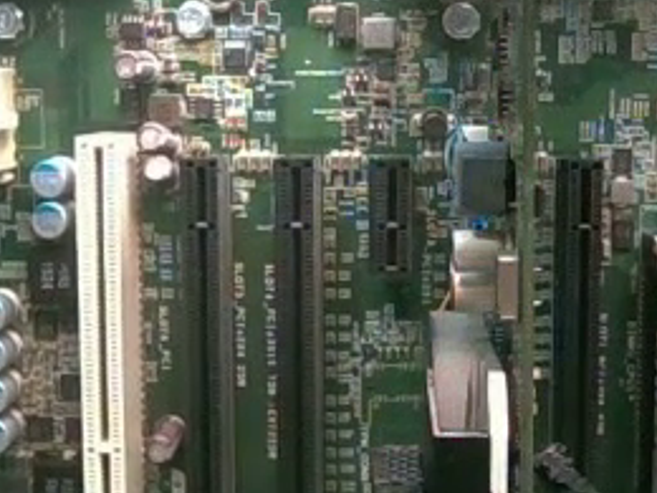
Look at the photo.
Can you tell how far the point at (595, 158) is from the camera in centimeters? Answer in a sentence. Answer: The distance from the camera to the point at (595, 158) is 21.5cm.
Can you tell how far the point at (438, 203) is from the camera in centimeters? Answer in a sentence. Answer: The distance from the camera to the point at (438, 203) is 21.9cm.
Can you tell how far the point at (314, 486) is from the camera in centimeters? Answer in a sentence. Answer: The distance from the camera to the point at (314, 486) is 23.1cm.
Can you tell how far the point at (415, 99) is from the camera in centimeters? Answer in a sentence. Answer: The distance from the camera to the point at (415, 99) is 21.7cm.
